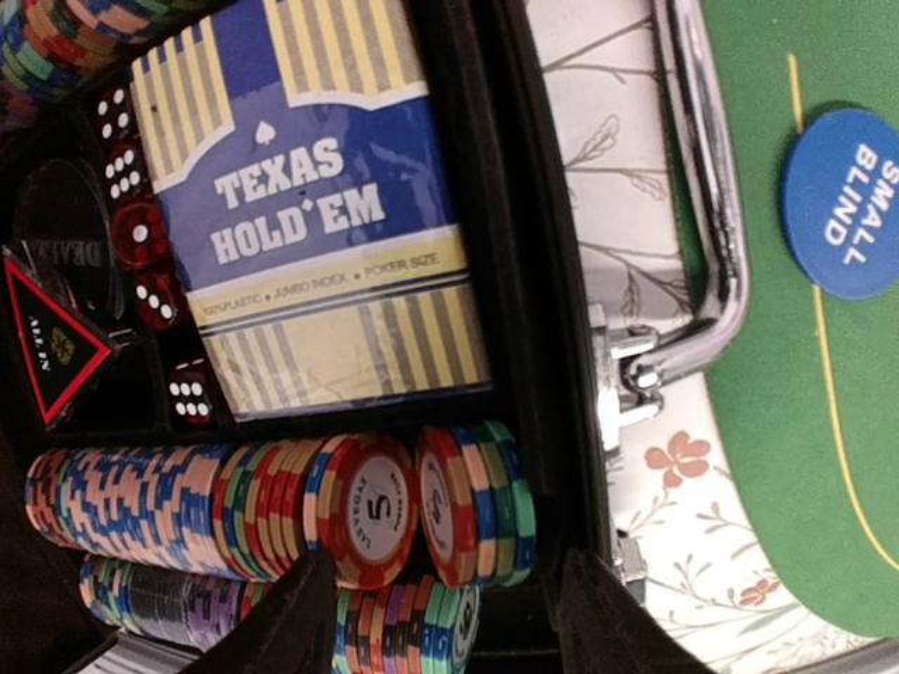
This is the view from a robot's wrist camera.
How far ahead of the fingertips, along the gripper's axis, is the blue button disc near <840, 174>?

about 3.2 centimetres

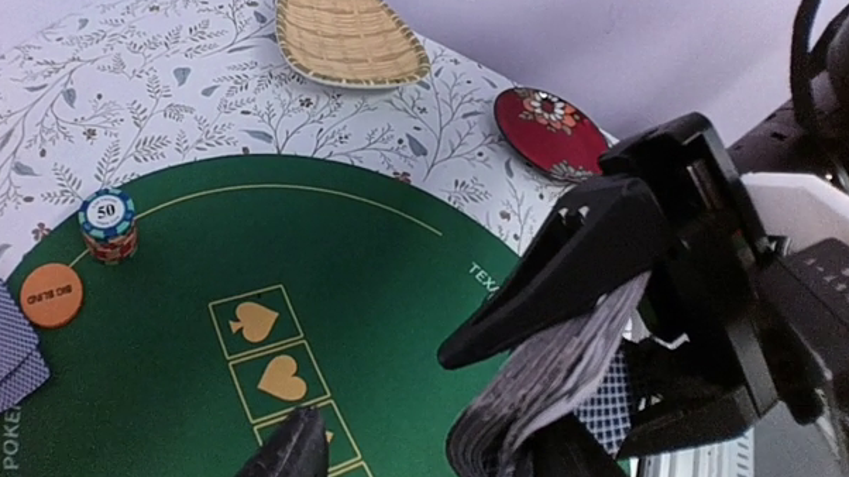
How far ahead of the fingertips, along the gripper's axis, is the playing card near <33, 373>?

about 7.8 centimetres

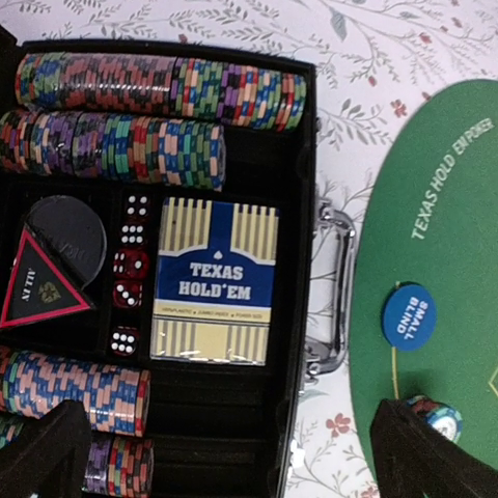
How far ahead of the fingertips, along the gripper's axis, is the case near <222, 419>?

about 7.3 centimetres

